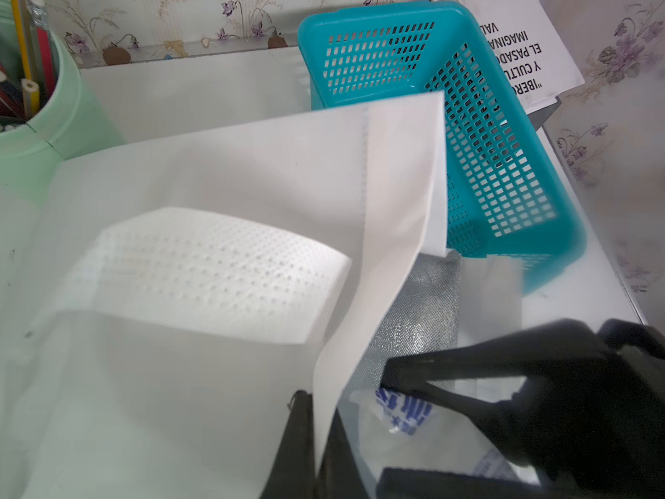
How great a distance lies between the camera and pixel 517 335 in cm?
11.4

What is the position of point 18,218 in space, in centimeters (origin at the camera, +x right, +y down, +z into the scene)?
(-32.9, -3.0, 27.3)

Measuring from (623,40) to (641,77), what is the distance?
6.6cm

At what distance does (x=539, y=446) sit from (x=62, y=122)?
0.318 metres

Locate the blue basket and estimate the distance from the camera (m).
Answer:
(497, 165), 0.408 m

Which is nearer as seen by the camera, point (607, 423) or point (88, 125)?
point (607, 423)

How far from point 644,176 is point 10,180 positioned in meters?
0.862

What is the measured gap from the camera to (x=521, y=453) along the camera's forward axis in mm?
125

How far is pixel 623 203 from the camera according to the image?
56.3 cm

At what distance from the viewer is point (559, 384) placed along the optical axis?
0.107m

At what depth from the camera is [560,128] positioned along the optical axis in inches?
24.10

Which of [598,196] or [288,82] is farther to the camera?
[598,196]

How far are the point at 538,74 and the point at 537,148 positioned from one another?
16.2 centimetres

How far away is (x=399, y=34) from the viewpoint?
37.9cm

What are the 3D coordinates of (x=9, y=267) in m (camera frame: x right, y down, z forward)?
(-0.325, 0.017, 0.262)

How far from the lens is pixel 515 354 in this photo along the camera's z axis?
0.108m

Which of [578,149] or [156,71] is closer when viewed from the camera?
[156,71]

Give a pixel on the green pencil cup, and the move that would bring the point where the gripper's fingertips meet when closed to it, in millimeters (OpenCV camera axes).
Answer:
(65,129), offset (-182, -128, 88)

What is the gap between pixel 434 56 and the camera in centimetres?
43.8

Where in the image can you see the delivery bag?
[225,173]
